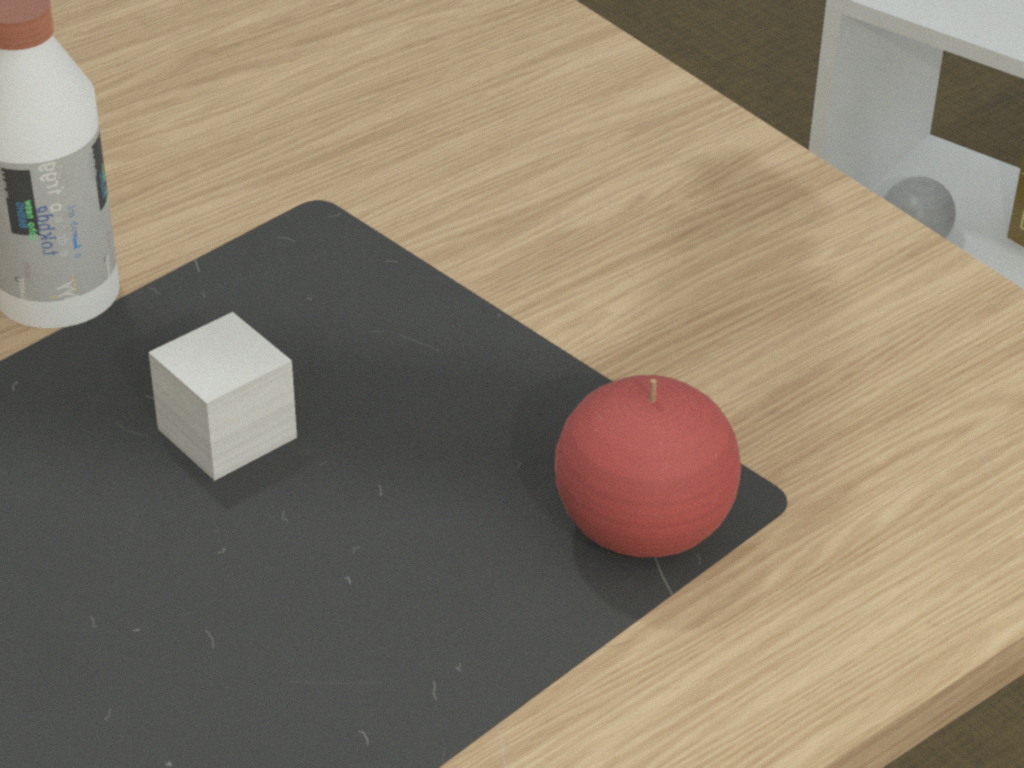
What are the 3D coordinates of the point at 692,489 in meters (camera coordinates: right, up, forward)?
(0.069, -0.041, 0.840)

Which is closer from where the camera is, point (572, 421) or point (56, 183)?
point (572, 421)

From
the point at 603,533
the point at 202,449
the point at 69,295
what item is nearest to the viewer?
the point at 603,533

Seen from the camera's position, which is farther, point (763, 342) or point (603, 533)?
point (763, 342)

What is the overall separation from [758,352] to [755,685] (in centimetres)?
20.1

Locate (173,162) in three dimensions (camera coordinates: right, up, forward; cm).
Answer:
(-16.9, 11.1, 109.4)

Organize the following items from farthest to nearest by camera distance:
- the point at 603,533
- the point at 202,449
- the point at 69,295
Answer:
1. the point at 69,295
2. the point at 202,449
3. the point at 603,533

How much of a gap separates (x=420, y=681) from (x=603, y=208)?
0.32m

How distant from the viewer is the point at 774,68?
2468 mm

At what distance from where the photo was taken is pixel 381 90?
1147mm

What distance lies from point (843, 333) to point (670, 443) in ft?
0.61

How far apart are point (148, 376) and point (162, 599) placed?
5.46 inches

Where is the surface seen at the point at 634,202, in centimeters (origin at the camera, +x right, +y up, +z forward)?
(6.0, 8.9, 107.2)

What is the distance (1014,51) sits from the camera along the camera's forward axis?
193.8 centimetres

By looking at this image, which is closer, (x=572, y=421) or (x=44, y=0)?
(x=572, y=421)

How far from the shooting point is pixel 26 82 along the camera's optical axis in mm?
919

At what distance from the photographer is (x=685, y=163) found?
109.8 centimetres

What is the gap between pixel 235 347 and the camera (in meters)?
0.91

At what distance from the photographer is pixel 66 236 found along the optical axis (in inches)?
37.85

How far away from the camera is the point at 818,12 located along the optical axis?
2564mm

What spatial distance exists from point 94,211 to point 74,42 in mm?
245

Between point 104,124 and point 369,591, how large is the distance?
0.37 meters

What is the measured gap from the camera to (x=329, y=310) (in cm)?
100.2
